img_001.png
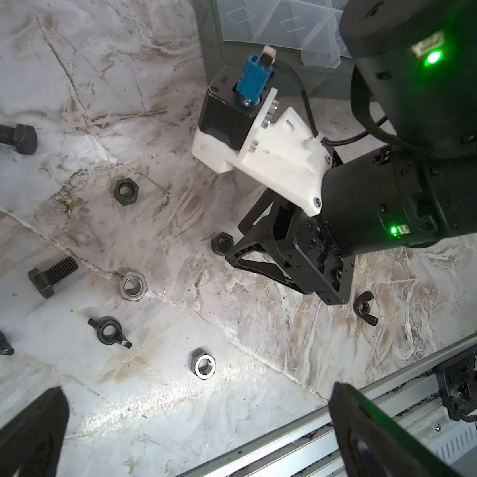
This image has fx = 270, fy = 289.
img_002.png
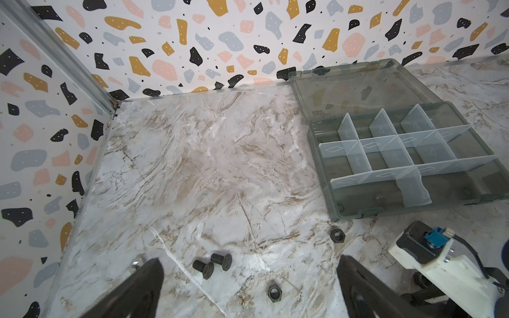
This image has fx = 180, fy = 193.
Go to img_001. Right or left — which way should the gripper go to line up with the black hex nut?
left

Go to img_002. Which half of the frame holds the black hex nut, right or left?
right

